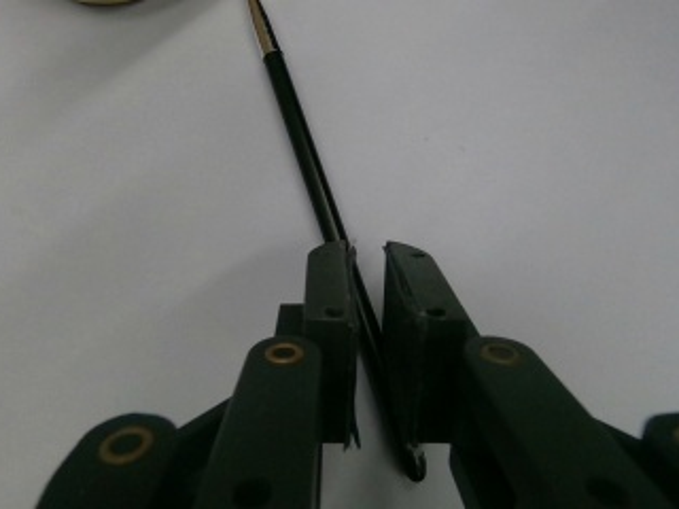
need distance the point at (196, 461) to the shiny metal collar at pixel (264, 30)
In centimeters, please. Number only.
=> 11.8
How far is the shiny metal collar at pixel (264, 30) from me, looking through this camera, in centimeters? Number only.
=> 13.3
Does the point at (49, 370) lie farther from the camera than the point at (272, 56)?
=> No
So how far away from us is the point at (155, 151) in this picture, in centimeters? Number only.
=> 12.1
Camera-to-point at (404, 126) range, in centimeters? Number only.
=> 12.9
